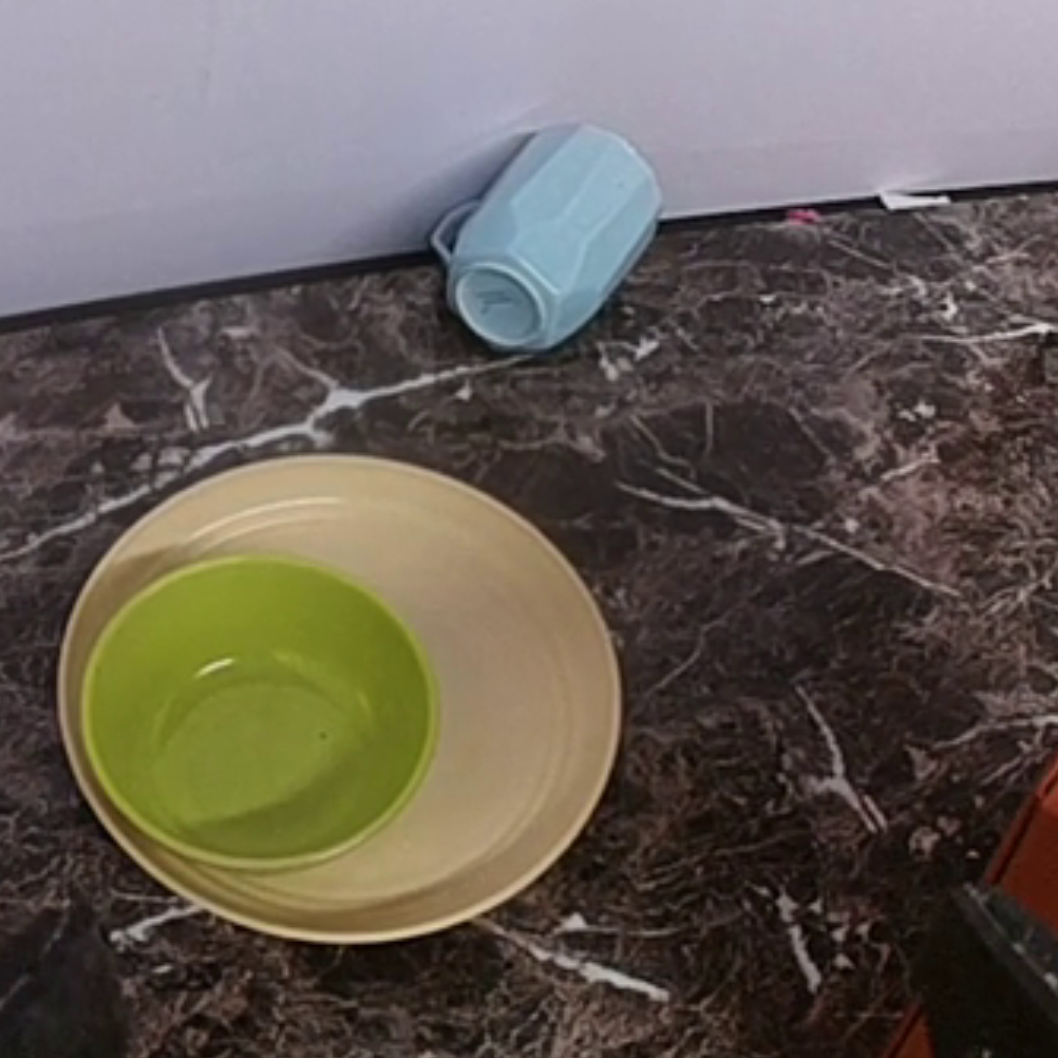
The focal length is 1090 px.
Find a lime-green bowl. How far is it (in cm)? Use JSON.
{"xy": [258, 707], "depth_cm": 36.2}
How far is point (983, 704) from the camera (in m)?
0.428
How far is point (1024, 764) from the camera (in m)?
0.407
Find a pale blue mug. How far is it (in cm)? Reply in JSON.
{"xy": [546, 245], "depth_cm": 49.6}
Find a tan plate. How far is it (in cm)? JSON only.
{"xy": [505, 612], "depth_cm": 41.5}
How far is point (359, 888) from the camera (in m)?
0.331
